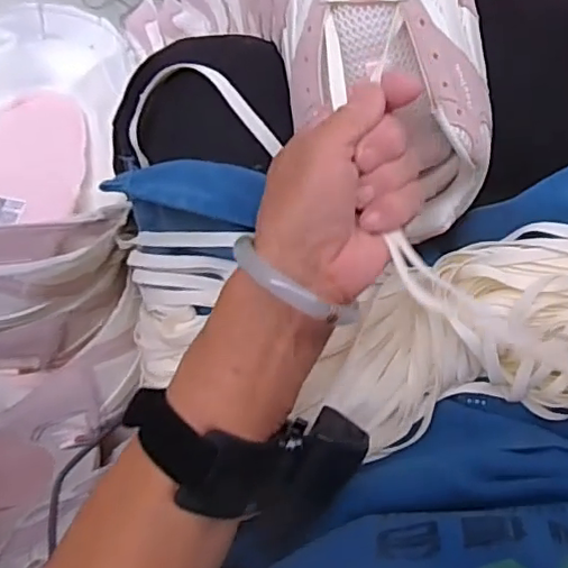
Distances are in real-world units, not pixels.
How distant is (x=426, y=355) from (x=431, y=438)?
50 mm

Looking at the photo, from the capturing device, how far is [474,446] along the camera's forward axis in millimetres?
367

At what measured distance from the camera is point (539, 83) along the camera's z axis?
38.9 cm

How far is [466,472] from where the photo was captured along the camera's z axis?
356 millimetres

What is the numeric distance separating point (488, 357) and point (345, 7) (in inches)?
8.48

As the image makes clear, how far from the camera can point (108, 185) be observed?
34.5cm

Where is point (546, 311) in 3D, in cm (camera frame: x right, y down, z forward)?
(15.7, 1.7, 34.9)

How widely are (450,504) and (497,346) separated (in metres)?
0.092

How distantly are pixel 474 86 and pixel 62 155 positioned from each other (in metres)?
0.336

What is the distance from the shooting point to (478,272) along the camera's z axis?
1.174ft

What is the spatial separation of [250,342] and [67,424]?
296 mm

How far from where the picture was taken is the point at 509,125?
1.323 feet

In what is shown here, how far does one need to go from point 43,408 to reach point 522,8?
450 millimetres

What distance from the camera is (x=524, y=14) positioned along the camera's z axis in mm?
378

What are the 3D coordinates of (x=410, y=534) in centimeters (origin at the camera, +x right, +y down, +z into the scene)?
(6.4, 12.1, 30.7)

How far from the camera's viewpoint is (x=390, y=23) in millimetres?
325

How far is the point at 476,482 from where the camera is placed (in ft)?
1.147

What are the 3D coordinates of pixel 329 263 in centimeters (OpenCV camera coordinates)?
(2.4, -1.0, 29.0)
